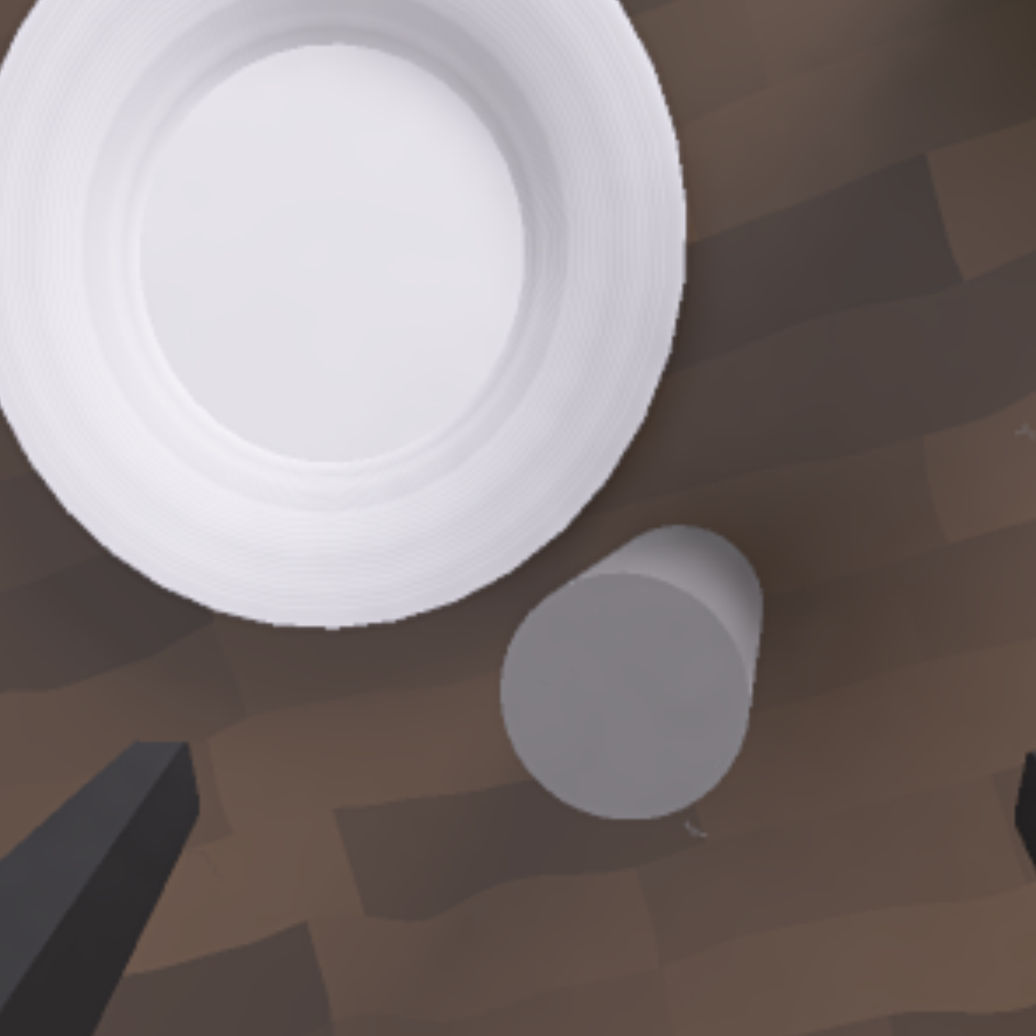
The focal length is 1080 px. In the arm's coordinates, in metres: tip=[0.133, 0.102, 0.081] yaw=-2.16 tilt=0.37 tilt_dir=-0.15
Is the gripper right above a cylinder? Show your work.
Cylinder: at (638, 677)
Going straight down, the gripper lands at: (641, 709)
Error right in the image: about -0.001 m
Error up in the image: about 0.004 m
Image right, in the arm's axes = (cos(yaw), sin(yaw)) = (cos(-2.16), sin(-2.16)) = (-0.556, -0.831)
Image up, in the arm's axes = (-sin(yaw), cos(yaw)) = (0.831, -0.556)
Move = error right * image right + error up * image up = -0.001 * (-0.556, -0.831) + 0.004 * (0.831, -0.556) = (0.004, -0.001) m
New position = tip + move = (0.133, 0.102) + (0.004, -0.001) = (0.137, 0.101) m
Length of the move = sqrt(0.004^2 + (-0.001)^2) = 0.004 m
Lined up (within 0.02 m)? 0.004 < 0.02, so yes
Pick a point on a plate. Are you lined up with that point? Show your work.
Plate: at (327, 239)
Going straight down, the gripper lands at: (641, 709)
Error right in the image: about -0.074 m
Error up in the image: about 0.075 m
Image right, in the arm's axes = (cos(yaw), sin(yaw)) = (cos(-2.16), sin(-2.16)) = (-0.556, -0.831)
Image up, in the arm's axes = (-sin(yaw), cos(yaw)) = (0.831, -0.556)
Move = error right * image right + error up * image up = -0.074 * (-0.556, -0.831) + 0.075 * (0.831, -0.556) = (0.103, 0.020) m
New position = tip + move = (0.133, 0.102) + (0.103, 0.020) = (0.236, 0.122) m
Length of the move = sqrt(0.103^2 + 0.020^2) = 0.105 m
Lined up (within 0.02 m)? 0.105 >= 0.02, so no
